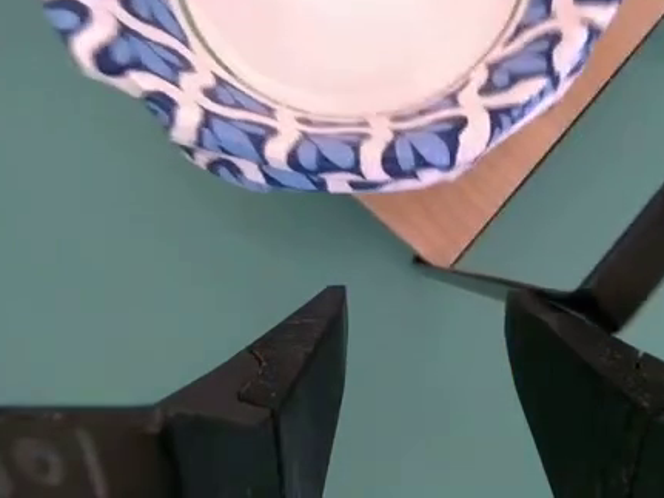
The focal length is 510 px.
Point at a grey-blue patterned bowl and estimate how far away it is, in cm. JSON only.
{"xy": [202, 25], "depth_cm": 17.5}
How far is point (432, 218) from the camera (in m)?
0.219
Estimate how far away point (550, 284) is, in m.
0.268
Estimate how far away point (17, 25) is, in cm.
24.7
